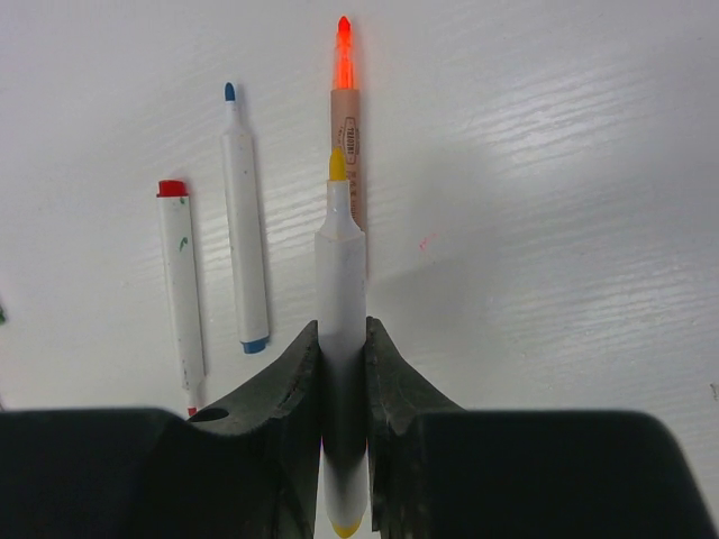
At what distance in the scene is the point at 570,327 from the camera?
17.4 cm

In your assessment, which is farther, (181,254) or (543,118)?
(181,254)

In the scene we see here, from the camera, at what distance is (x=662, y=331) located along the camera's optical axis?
0.549 feet

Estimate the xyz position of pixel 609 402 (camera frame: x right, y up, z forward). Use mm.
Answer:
(100, -52, 177)

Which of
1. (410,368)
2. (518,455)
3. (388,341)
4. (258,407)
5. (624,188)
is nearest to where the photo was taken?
(518,455)

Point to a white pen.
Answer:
[339, 271]

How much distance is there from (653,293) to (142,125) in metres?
0.217

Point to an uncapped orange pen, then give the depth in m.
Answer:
(346, 101), 0.166 m

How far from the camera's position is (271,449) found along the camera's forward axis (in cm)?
5.7

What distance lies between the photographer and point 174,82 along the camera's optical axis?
182 millimetres

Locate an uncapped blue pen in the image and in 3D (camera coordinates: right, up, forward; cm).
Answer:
[244,225], at (-4.9, 2.0, 18.5)

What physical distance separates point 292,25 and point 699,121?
0.491 ft

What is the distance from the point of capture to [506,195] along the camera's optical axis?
6.59 inches

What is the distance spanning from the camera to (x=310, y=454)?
93 mm

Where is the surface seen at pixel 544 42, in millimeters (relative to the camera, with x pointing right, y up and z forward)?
(64, 81, 154)

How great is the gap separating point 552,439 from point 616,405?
17.4cm

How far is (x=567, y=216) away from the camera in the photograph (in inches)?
6.49

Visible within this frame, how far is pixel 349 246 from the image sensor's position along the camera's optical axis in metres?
0.110

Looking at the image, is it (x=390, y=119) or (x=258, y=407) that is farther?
(x=390, y=119)

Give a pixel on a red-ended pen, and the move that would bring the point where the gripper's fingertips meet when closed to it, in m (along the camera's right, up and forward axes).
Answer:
[181,282], offset (-0.075, 0.015, 0.048)

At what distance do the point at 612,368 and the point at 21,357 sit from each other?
0.929 ft
